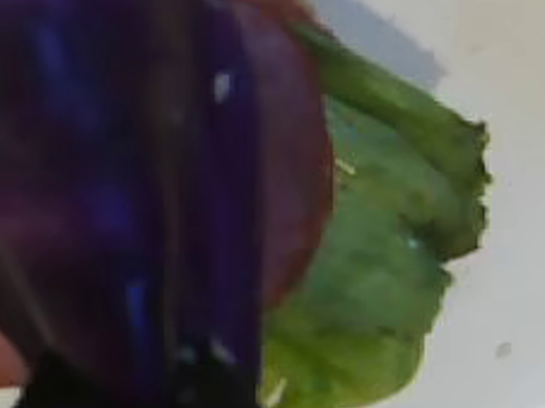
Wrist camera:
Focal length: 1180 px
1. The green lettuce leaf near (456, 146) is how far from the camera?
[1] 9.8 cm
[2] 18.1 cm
[2] 18.1 cm
